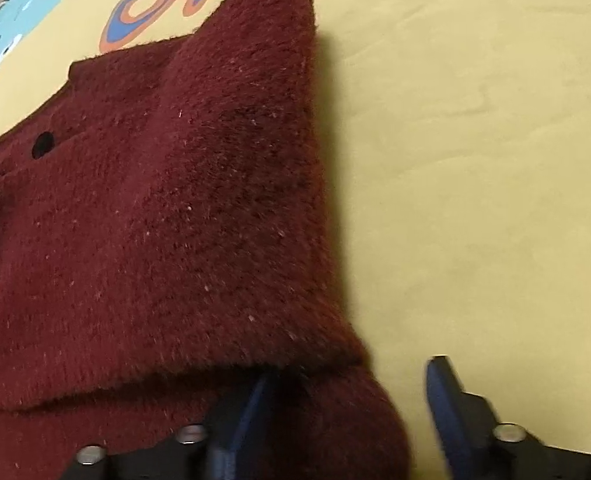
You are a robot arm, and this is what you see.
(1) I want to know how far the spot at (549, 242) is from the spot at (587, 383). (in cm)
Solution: Best guess: 5.8 centimetres.
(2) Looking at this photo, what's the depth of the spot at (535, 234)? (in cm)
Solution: Roughly 11.5 centimetres from the viewpoint.
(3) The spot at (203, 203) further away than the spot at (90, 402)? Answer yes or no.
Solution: No
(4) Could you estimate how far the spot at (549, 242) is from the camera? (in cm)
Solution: 11.3 centimetres or so.
